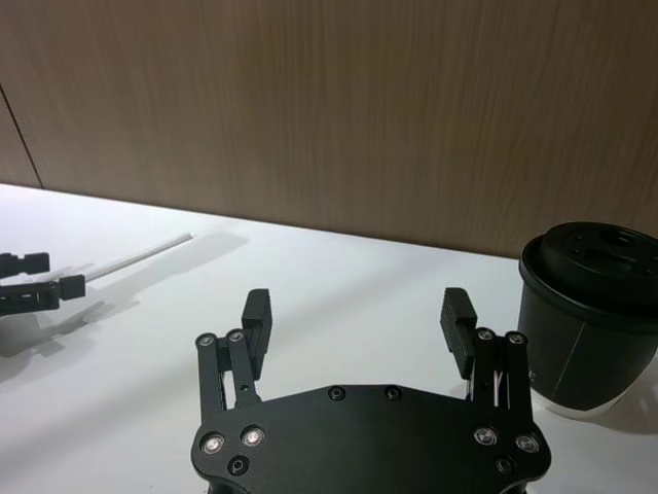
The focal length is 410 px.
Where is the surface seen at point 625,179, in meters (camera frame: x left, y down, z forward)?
(-0.251, -0.057, 0.341)

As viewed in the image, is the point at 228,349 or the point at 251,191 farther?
the point at 251,191

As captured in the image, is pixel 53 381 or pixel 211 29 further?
pixel 211 29

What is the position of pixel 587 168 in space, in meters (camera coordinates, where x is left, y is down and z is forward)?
(-0.222, -0.068, 0.347)

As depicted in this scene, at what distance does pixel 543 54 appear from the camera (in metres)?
0.32

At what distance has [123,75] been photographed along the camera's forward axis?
45.7 cm

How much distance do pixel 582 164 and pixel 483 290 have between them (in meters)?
0.14

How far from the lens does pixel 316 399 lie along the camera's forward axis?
0.389 ft

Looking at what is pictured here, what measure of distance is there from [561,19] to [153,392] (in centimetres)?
41.0

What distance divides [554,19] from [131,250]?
0.46 metres

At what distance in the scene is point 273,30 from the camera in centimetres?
37.6

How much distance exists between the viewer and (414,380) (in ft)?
0.97

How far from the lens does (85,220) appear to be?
514 millimetres

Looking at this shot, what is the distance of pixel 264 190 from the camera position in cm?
47.2

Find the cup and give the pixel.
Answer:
(591, 319)

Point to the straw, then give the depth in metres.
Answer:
[140,256], 0.430 metres

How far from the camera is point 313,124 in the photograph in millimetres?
410

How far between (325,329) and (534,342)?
0.16 metres

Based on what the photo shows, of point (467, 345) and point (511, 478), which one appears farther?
point (467, 345)
